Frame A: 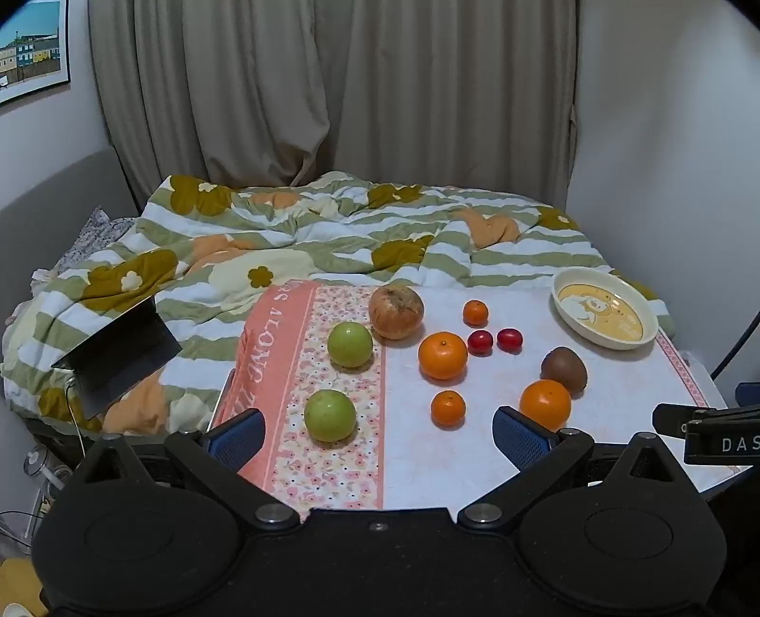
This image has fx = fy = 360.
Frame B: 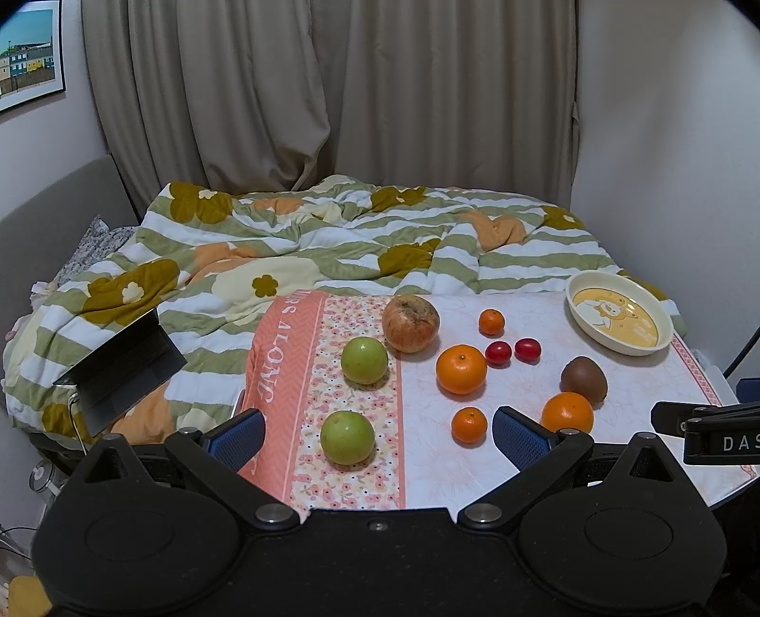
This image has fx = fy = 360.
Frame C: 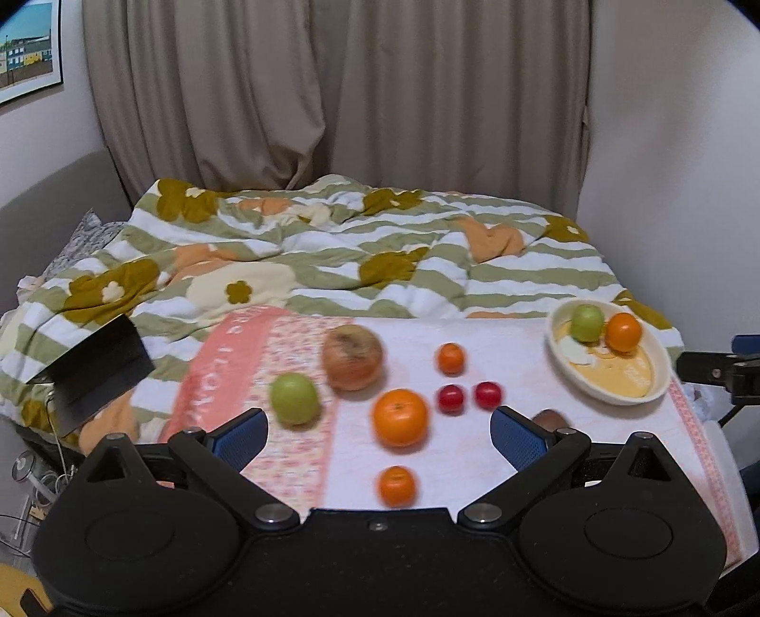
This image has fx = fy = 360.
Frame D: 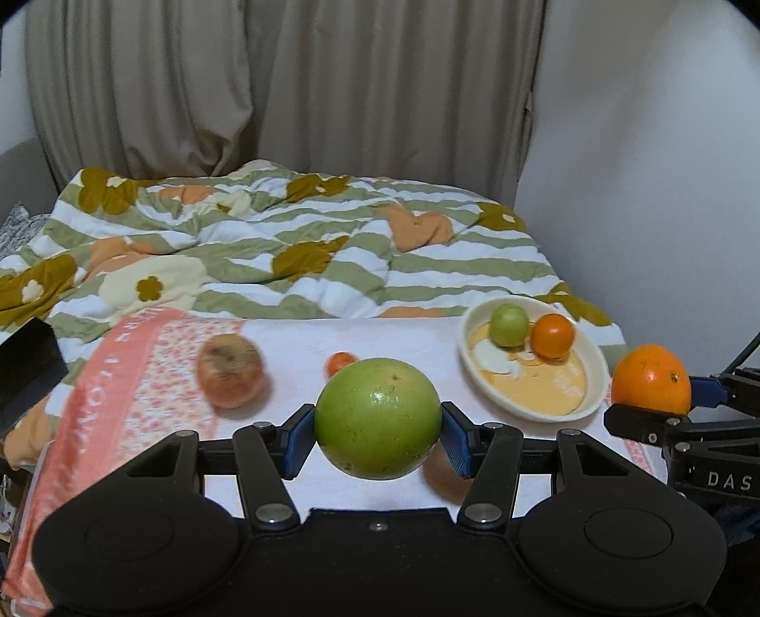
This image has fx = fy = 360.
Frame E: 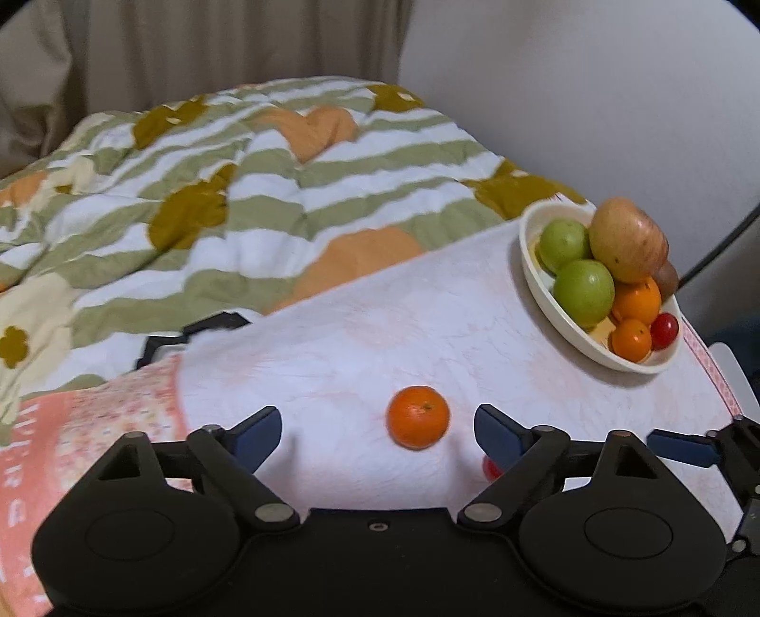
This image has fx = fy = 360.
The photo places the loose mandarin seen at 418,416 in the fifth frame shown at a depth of 0.187 m.
